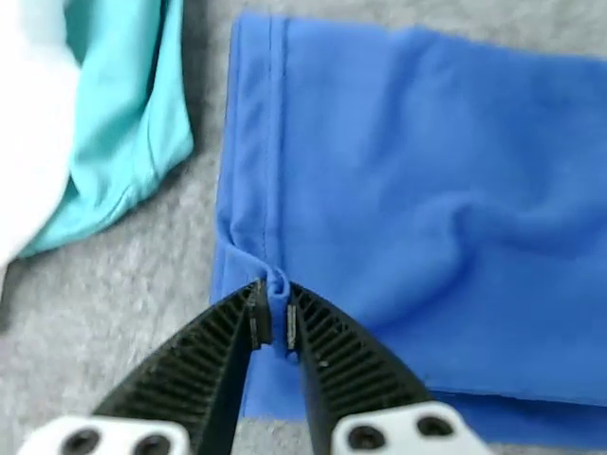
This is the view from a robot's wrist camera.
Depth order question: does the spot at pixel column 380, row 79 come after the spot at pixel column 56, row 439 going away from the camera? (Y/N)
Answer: Y.
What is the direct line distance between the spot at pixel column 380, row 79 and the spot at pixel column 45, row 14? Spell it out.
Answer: Thirteen centimetres.
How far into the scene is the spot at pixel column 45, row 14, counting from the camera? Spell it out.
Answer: Sixteen centimetres.
